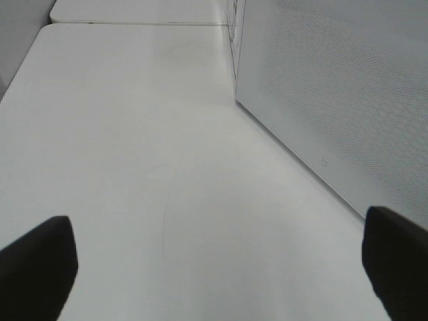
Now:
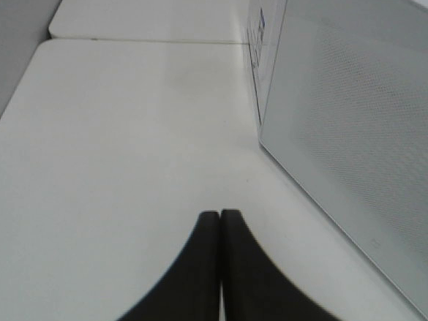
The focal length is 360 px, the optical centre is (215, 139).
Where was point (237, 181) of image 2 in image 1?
[216, 129]
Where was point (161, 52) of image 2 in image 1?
[150, 32]
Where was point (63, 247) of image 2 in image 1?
[69, 178]
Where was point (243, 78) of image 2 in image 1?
[223, 52]
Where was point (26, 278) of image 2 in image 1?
[39, 200]
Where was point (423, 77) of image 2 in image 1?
[344, 11]
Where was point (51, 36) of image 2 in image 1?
[52, 21]
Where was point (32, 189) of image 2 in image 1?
[41, 137]
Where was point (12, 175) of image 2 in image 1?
[23, 127]
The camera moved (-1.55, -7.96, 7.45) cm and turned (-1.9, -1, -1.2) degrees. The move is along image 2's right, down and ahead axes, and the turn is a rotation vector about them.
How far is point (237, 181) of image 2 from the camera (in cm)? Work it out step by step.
In image 1: (216, 129)
Lens distortion: small
Corrected for the turn = (216, 129) rotated by (1.9, 1, 1.2) degrees = (223, 117)
Disparity in y = 117 − 181 = -64 px
Pixels from centre = 117 − 139 = -22 px
Depth = (focal length × move down − pixels from centre × move ahead) ÷ disparity = (360 × (-7.96) − (-22) × 7.45) ÷ (-64) = (-2865.6 − (-163.9)) ÷ (-64) = -2701.7 ÷ (-64) = 42.2 cm
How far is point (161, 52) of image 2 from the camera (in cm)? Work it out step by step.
In image 1: (150, 32)
Lens distortion: small
Corrected for the turn = (150, 32) rotated by (1.9, 1, 1.2) degrees = (158, 18)
Disparity in y = 18 − 52 = -34 px
Pixels from centre = 18 − 139 = -121 px
Depth = (focal length × move down − pixels from centre × move ahead) ÷ disparity = (360 × (-7.96) − (-121) × 7.45) ÷ (-34) = (-2865.6 − (-901.45)) ÷ (-34) = -1964.15 ÷ (-34) = 57.8 cm
